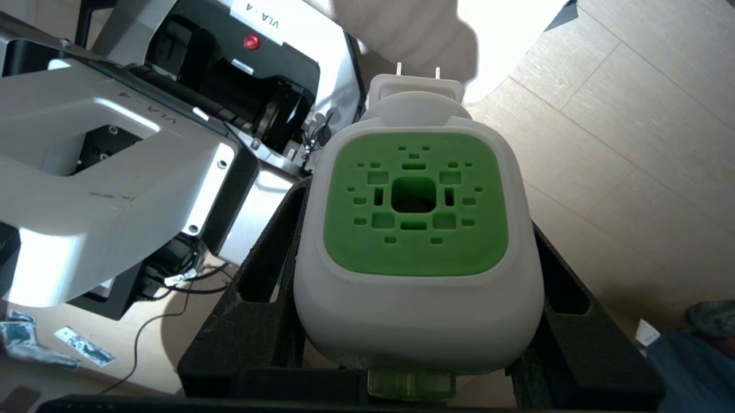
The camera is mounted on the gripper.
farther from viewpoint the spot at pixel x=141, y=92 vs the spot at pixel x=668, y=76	spot at pixel x=668, y=76
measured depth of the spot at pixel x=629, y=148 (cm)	97.3
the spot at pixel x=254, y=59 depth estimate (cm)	67.0
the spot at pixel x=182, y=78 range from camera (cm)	71.8
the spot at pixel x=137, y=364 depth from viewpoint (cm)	168.2
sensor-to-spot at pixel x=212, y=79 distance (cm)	71.6
